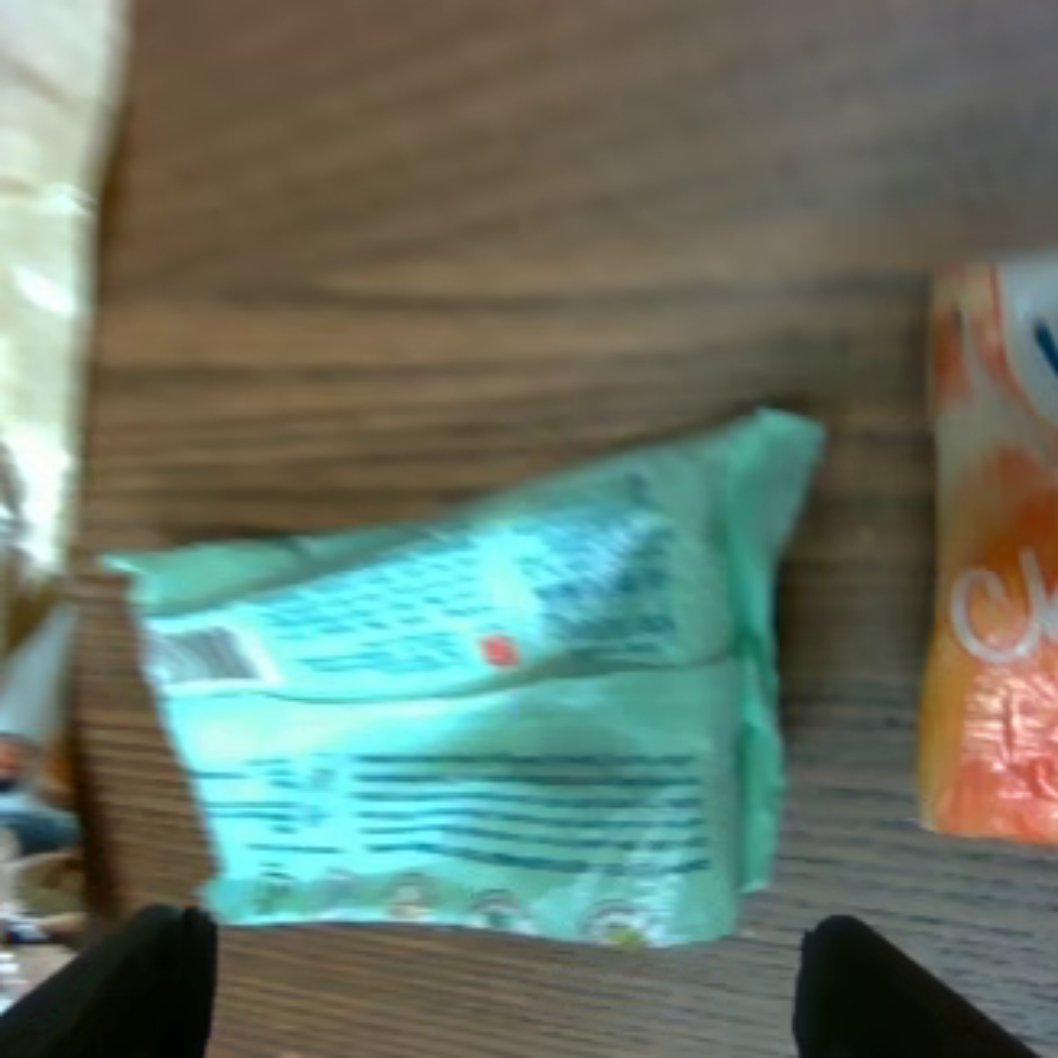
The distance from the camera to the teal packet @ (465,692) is 16.0 centimetres.
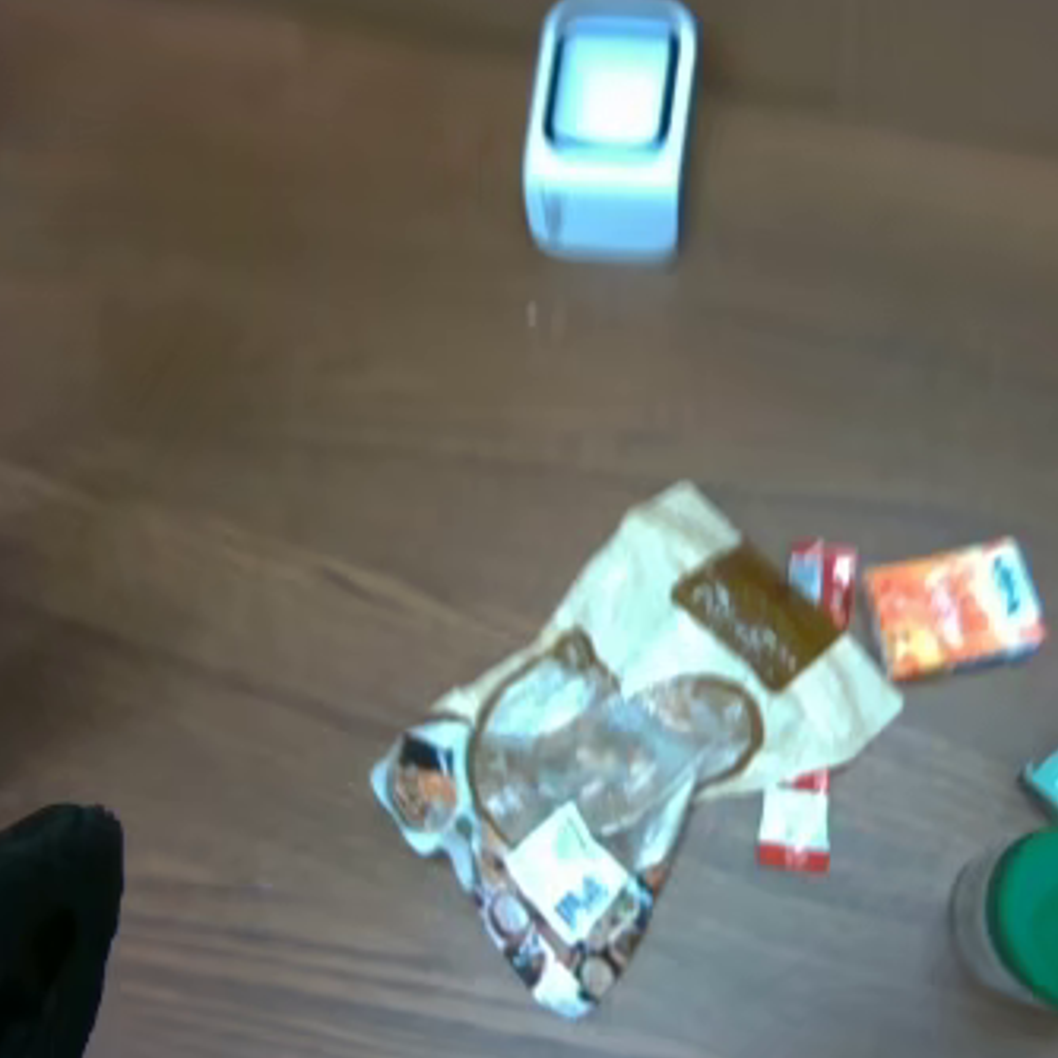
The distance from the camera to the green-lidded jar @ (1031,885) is 38.1 centimetres.
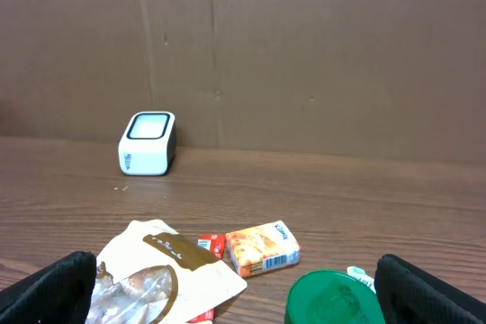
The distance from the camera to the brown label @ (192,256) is 31.6 centimetres.
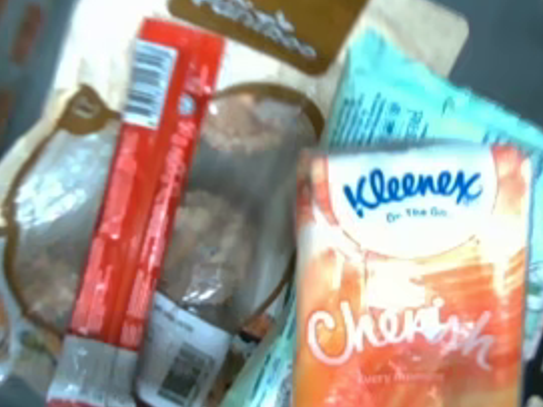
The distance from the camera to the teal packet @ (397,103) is 16.5 centimetres.
